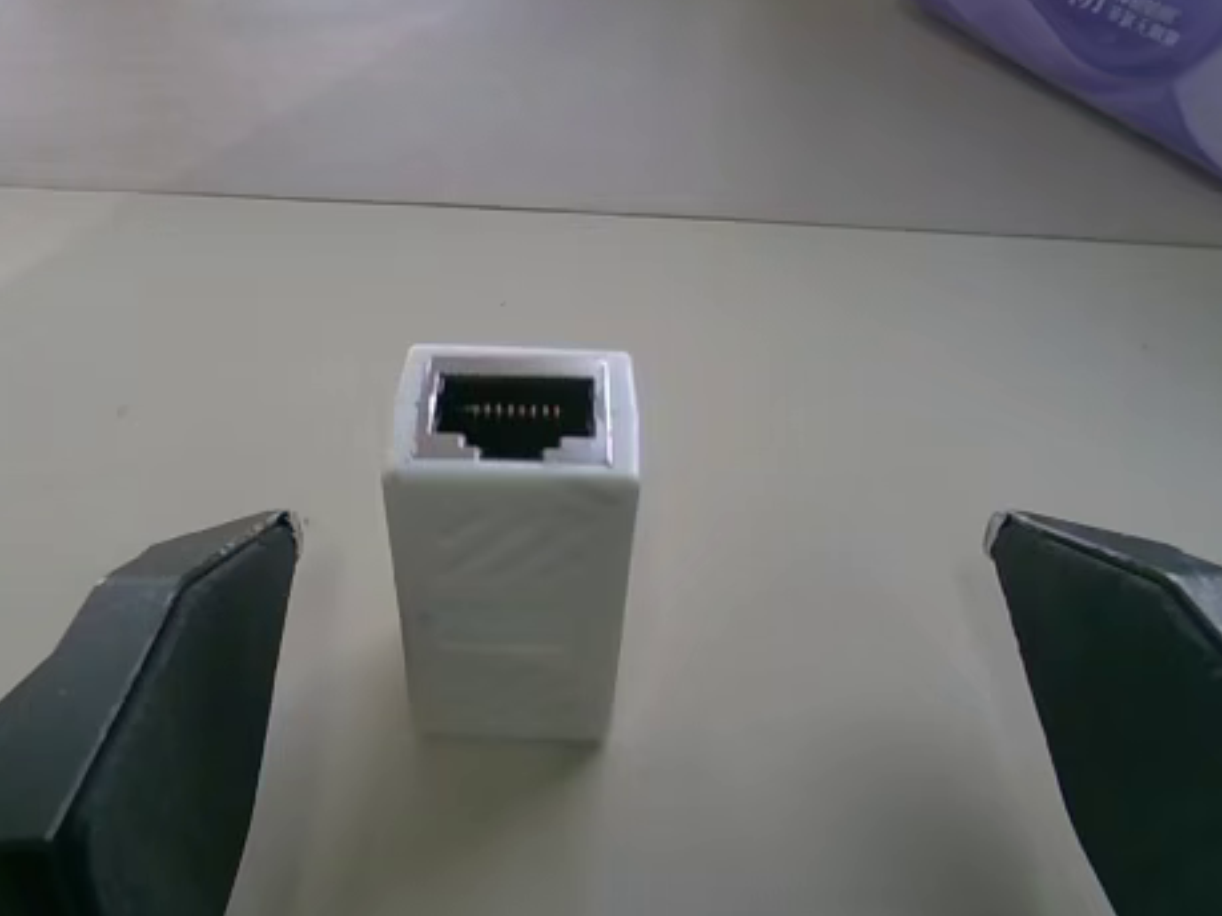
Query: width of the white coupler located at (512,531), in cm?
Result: ~2.1 cm
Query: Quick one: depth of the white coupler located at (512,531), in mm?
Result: ~89 mm
